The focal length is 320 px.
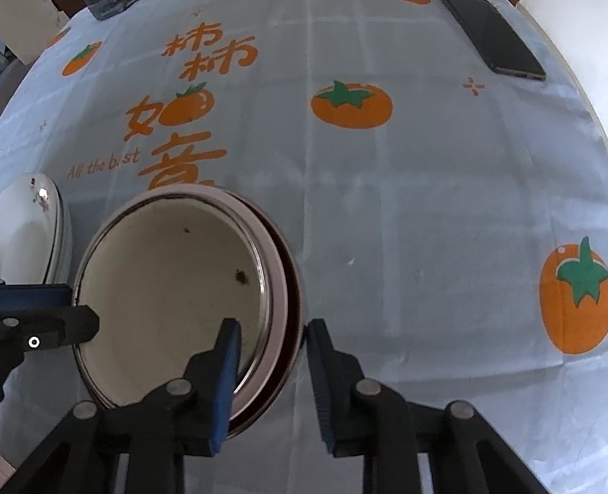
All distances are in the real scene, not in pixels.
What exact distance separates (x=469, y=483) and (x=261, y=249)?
0.107 metres

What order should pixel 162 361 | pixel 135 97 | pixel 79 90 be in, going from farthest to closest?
pixel 79 90 > pixel 135 97 > pixel 162 361

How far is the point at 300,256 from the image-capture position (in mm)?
192

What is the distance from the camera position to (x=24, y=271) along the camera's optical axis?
0.206m

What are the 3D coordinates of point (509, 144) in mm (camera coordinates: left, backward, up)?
(-165, -199, 80)

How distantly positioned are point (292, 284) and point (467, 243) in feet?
0.411

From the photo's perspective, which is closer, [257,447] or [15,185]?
[257,447]

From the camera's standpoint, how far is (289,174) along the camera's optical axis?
21.3 cm

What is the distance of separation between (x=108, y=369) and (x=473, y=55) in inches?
15.26

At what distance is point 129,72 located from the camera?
30.2cm

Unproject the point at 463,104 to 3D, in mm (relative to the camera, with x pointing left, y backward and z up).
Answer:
(-136, -217, 117)

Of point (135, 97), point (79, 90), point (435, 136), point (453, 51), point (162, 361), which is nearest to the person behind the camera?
point (162, 361)

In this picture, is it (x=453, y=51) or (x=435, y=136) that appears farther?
(x=453, y=51)

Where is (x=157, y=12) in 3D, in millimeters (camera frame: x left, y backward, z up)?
(226, -363, 388)

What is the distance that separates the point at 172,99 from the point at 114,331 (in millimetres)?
229

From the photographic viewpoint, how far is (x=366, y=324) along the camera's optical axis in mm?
174

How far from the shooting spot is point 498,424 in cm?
14.0

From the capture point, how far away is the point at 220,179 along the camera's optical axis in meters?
0.220

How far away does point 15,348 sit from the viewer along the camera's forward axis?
0.076 metres

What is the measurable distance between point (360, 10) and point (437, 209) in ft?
0.856

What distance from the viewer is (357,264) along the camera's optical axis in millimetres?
186

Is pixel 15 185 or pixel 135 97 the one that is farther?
pixel 135 97

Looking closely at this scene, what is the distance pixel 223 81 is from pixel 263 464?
30.9cm
